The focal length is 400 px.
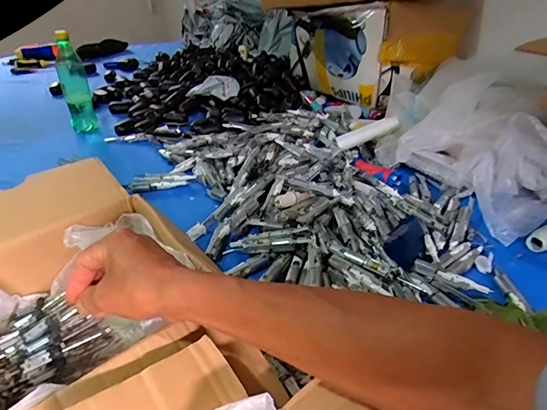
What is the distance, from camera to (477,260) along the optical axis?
0.59 m

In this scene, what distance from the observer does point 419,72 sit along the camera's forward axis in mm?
1079

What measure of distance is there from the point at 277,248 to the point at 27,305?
0.33 metres

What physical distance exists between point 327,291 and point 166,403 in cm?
14.9

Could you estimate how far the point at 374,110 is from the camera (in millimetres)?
1004

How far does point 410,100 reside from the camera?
869 millimetres

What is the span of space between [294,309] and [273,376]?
0.11 meters

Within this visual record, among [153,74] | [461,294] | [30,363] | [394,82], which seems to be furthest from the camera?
[153,74]

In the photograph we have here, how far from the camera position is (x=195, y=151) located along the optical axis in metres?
0.87

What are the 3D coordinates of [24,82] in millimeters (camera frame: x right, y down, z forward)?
(-842, -416, 1399)

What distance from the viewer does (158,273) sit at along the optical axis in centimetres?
33.4

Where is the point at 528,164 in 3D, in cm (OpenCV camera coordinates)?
(44.4, -7.0, 69.1)

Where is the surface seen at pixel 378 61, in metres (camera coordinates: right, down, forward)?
(0.262, -0.358, 1.001)

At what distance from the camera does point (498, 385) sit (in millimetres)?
220

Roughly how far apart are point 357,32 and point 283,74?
10.48 inches

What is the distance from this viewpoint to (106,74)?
1.45m

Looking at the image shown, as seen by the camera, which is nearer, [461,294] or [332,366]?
[332,366]

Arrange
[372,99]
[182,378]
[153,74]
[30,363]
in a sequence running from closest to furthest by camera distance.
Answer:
[182,378], [30,363], [372,99], [153,74]

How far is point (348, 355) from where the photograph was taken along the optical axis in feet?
0.88

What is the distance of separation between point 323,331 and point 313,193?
1.456 feet

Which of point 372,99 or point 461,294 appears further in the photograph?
point 372,99

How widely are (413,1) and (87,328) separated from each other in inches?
39.17

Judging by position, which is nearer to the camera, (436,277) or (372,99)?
(436,277)
